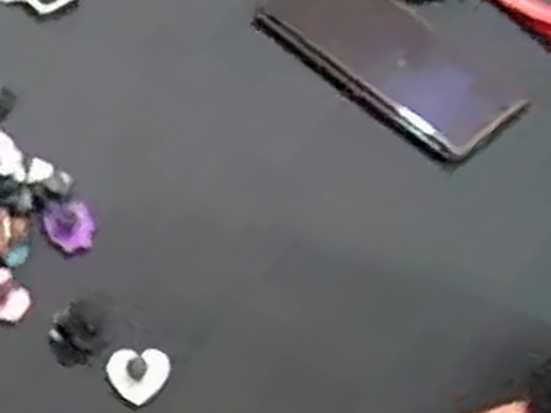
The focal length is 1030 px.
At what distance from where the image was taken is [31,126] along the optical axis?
0.59 metres

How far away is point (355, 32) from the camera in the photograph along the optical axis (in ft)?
2.17

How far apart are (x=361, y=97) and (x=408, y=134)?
0.04 m

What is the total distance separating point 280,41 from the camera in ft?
2.05

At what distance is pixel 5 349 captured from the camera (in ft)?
1.65

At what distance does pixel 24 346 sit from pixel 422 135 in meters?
0.26

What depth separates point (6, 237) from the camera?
52.4 centimetres

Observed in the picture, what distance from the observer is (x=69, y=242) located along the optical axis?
53.0cm

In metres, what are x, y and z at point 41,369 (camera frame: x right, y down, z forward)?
(-0.116, 0.081, 0.502)

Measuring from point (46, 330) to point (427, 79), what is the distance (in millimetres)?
301

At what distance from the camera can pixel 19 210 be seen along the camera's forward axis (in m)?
0.54

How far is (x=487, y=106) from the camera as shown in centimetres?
65.9

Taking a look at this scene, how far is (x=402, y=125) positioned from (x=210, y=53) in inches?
5.01

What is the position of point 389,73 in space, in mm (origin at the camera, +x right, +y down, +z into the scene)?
(73, -85, 668)

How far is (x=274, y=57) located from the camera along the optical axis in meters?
0.63

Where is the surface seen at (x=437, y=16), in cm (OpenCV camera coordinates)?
(10.2, -12.0, 66.0)
